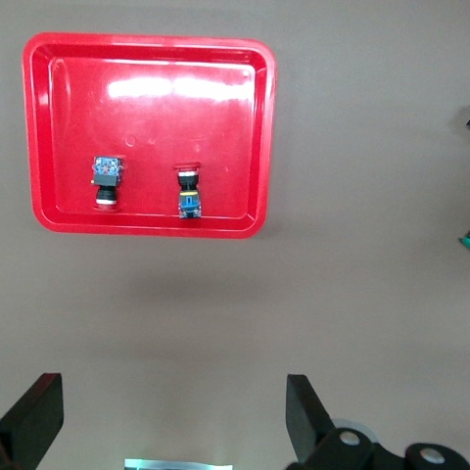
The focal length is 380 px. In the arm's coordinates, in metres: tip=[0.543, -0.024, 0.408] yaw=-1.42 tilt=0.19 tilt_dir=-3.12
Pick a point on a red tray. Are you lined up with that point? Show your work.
Red tray: at (164, 103)
Going straight down, the gripper lands at: (198, 210)
Error right in the picture ≈ -0.046 m
Error up in the picture ≈ 0.146 m
Picture right, in the arm's axes = (cos(yaw), sin(yaw)) = (cos(-1.42), sin(-1.42)) = (0.150, -0.989)
Picture up, in the arm's axes = (-sin(yaw), cos(yaw)) = (0.989, 0.150)
Move = error right × picture right + error up × picture up = -0.046 × (0.150, -0.989) + 0.146 × (0.989, 0.150) = (0.137, 0.067) m
Target = tip + move = (0.543, -0.024) + (0.137, 0.067) = (0.680, 0.043) m
Length of the move = √(0.137² + 0.067²) = 0.153 m
Lined up (within 0.02 m)? 0.153 ≥ 0.02, so no
